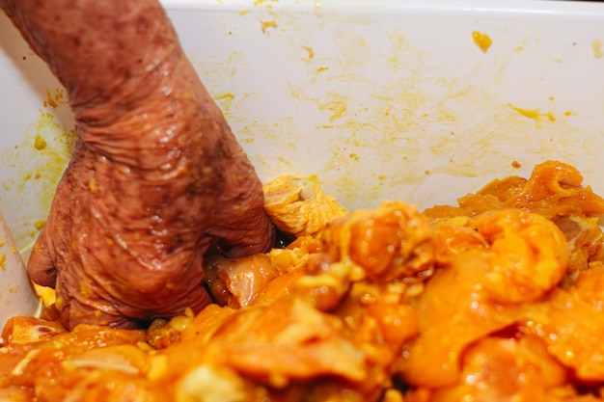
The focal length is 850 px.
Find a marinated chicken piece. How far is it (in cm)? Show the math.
Position in the image: (452, 321)
Edge pixels: (415, 386), (488, 254)
Size in pixels = √((488 − 415)² + (386 − 254)²) = 151 px
Physical size ≈ 6.5 cm
Distance from the camera = focal length × physical size ÷ size in pixels = 850 × 6.5 ÷ 151 = 36.6 cm
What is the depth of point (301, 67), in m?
0.47
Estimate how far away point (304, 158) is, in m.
0.50
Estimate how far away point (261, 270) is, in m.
0.45
